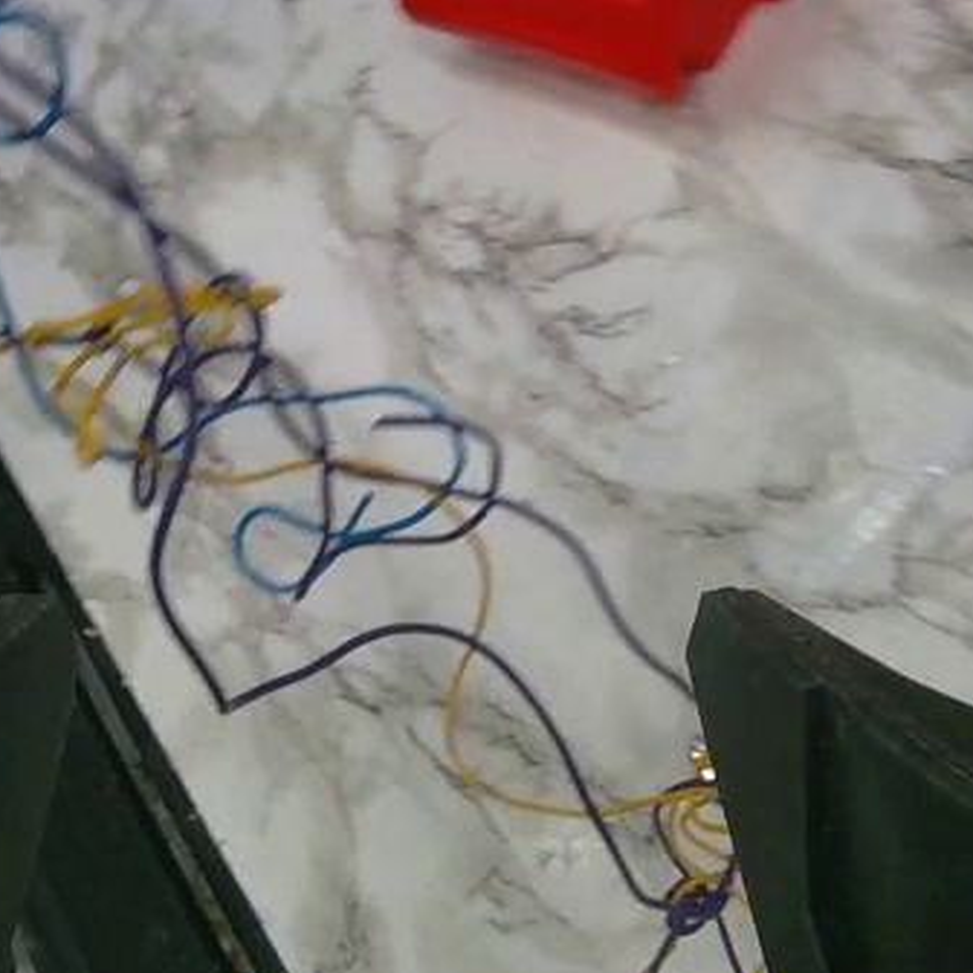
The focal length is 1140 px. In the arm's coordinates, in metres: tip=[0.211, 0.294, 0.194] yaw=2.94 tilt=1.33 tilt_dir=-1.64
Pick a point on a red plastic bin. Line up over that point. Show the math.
Red plastic bin: at (644, 4)
Going straight down, the gripper lands at: (735, 791)
Offset right in the picture ≈ 0.014 m, ignoring height (the point only appears left of the landing spot because of the viewpoint)
Offset up in the picture ≈ 0.214 m
Picture right, in the arm's axes = (cos(yaw), sin(yaw)) = (cos(2.94), sin(2.94)) = (-0.980, 0.200)
Picture up, in the arm's axes = (-sin(yaw), cos(yaw)) = (-0.200, -0.980)
Move = offset right * picture right + offset up * picture up = 0.014 * (-0.980, 0.200) + 0.214 * (-0.200, -0.980) = (-0.057, -0.207) m
New position = tip + move = (0.211, 0.294) + (-0.057, -0.207) = (0.154, 0.087) m
Length of the move = sqrt((-0.057)^2 + (-0.207)^2) = 0.215 m
Lined up before moving (within 0.02 m)? 0.215 >= 0.02, so no
